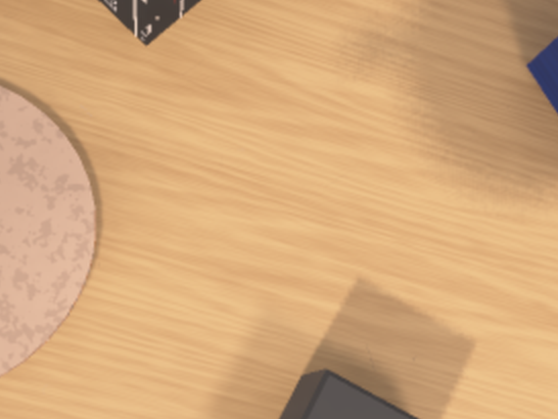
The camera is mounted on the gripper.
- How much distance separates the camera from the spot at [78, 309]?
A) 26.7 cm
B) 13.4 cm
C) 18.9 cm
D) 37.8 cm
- A
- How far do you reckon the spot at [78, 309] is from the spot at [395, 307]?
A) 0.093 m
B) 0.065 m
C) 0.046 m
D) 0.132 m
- A
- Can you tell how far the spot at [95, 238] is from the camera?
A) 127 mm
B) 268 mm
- B
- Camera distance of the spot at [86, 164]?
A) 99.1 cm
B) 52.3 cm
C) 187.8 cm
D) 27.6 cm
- D
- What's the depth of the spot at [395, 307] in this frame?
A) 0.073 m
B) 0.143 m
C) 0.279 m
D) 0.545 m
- C
